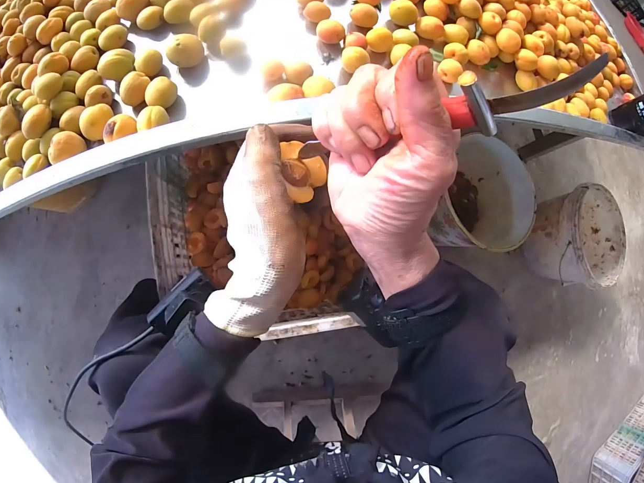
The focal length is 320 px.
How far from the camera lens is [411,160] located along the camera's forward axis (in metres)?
0.151

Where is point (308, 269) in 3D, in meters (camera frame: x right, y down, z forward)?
(-0.023, 0.049, 0.568)

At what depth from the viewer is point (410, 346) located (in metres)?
0.229

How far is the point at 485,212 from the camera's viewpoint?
69.5 cm

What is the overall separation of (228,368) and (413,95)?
221 mm

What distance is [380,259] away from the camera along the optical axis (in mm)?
202

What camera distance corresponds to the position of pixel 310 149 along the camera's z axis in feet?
0.732

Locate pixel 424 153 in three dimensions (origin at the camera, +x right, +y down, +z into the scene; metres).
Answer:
(0.049, -0.043, 0.145)

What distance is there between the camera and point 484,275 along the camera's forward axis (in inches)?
31.67

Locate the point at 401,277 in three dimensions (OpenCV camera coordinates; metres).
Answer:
(0.051, 0.022, 0.203)

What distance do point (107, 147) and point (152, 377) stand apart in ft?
0.774

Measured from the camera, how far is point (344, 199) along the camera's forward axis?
0.641 ft

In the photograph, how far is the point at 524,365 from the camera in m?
0.780

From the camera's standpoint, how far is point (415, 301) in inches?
8.26

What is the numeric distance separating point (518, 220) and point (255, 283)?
0.588 meters

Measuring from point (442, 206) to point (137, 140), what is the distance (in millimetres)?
488
